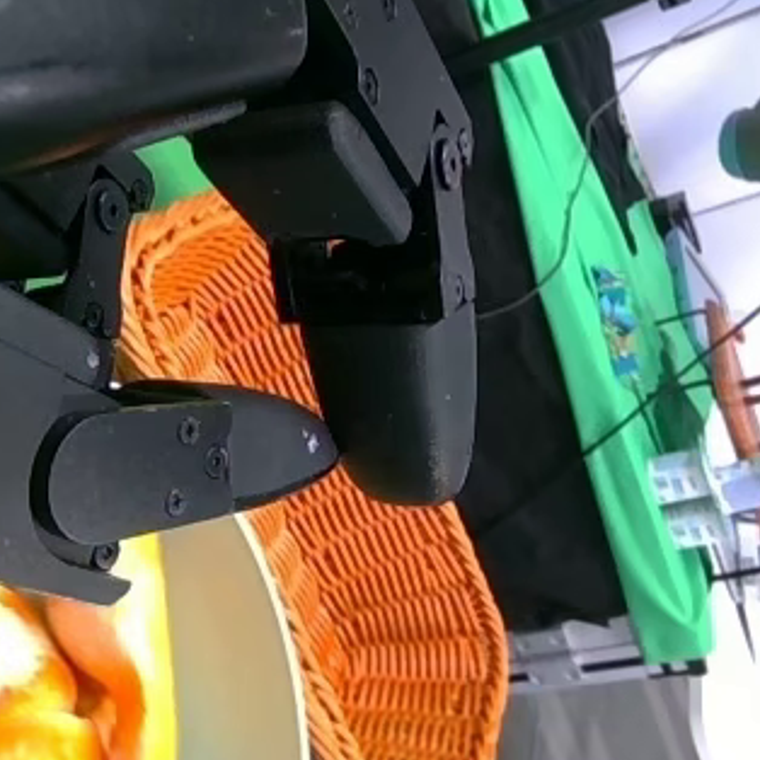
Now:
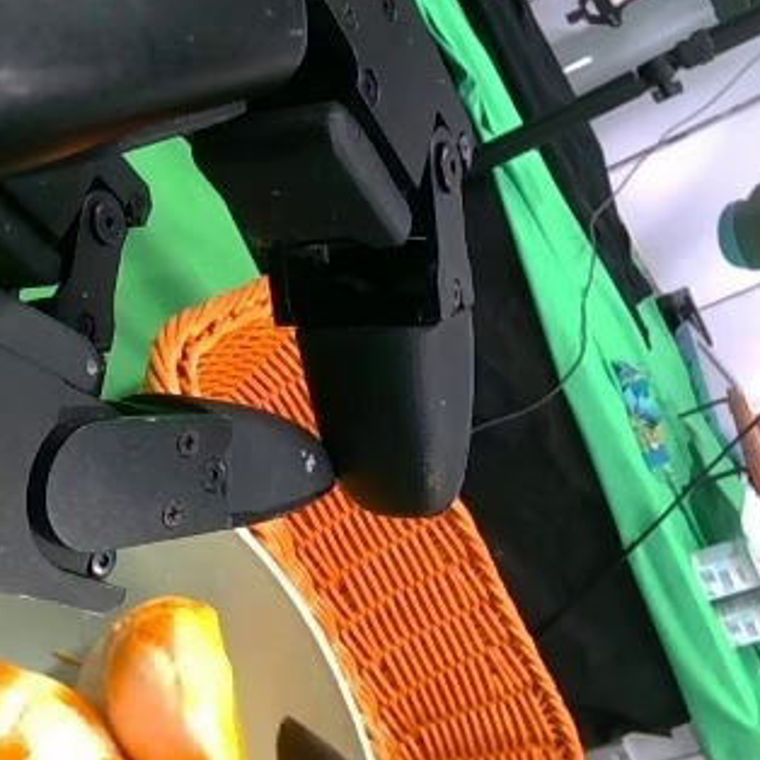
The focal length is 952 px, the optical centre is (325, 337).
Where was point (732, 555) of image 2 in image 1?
[686, 464]
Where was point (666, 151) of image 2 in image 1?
[678, 49]
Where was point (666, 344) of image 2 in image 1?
[654, 250]
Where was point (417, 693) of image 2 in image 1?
[357, 581]
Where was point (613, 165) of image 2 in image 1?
[621, 62]
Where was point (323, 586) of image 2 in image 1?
hidden
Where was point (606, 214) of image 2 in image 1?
[606, 114]
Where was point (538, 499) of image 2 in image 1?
[505, 397]
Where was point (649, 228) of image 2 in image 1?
[652, 128]
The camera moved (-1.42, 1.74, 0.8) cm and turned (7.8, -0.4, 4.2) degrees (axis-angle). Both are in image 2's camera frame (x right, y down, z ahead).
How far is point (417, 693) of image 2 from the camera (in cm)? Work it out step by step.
In image 1: (357, 581)
Lens distortion: small
With the camera's turn undone = (357, 581) rotated by (-7.8, 0.4, -4.2) degrees = (389, 722)
Shift in y = 722 - 693 = 29 px
Pixels from centre = 722 - 337 = 385 px
Depth = (focal length * move down - pixels from centre * move ahead) / shift = (952 * 1.74 - 385 * 0.8) / 29 = (1656.48 - 308) / 29 = 1348.48 / 29 = 46.5 cm
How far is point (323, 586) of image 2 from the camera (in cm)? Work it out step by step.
In image 1: hidden, so can't triangulate
Estimated depth ~ 46.9 cm
